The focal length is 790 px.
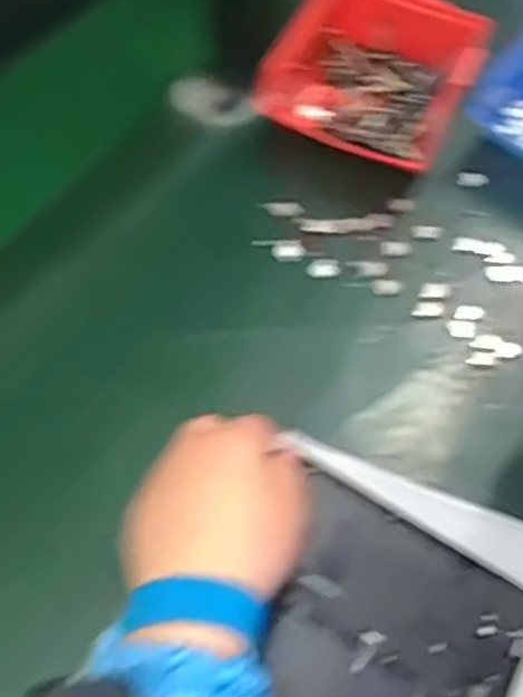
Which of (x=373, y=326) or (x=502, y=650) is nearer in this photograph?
(x=502, y=650)

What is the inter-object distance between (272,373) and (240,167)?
13.5 centimetres

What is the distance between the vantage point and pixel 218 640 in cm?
32.1

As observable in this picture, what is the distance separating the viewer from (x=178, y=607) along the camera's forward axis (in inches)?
13.04

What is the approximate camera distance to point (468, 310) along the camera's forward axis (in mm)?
482

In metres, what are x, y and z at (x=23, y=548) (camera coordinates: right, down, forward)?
(-0.138, 0.115, 0.499)

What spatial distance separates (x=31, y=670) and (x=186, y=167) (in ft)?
0.996

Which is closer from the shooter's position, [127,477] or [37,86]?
[127,477]

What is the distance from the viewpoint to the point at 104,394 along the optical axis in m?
0.513

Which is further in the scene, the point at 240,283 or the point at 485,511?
the point at 240,283

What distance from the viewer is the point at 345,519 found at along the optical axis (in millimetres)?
418

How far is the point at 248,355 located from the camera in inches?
19.99

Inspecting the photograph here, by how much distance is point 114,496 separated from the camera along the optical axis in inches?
20.25

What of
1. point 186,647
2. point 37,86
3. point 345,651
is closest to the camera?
point 186,647

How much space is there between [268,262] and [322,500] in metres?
0.158

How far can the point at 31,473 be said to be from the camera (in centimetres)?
50.6

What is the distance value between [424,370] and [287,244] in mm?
120

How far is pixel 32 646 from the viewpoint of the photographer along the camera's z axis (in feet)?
1.602

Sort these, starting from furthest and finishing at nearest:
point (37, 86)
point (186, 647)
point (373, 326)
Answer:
1. point (37, 86)
2. point (373, 326)
3. point (186, 647)

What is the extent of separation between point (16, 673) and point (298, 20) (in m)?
0.471

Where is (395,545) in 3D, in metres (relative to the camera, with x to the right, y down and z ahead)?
(0.069, 0.099, 0.412)

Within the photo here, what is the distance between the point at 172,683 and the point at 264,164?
0.317 m

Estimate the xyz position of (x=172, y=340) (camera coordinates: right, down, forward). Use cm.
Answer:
(-5.6, -0.6, 51.0)
